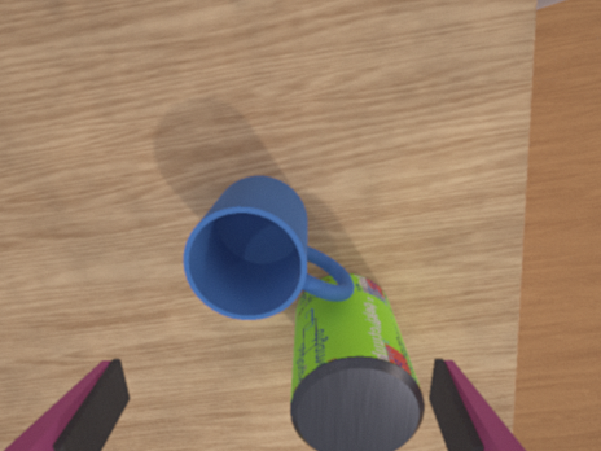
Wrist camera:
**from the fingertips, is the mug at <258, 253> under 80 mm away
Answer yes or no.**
no

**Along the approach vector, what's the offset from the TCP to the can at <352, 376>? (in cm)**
7.4 cm along the approach axis.

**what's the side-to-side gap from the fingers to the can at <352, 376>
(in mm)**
Should be 32 mm to the right.

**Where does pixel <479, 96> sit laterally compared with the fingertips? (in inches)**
My estimate is 4.6 in to the right.

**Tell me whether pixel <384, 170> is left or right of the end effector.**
Right, judging by the image.

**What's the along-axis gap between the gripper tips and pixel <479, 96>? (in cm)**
Pixel <479, 96> is 18.7 cm ahead.

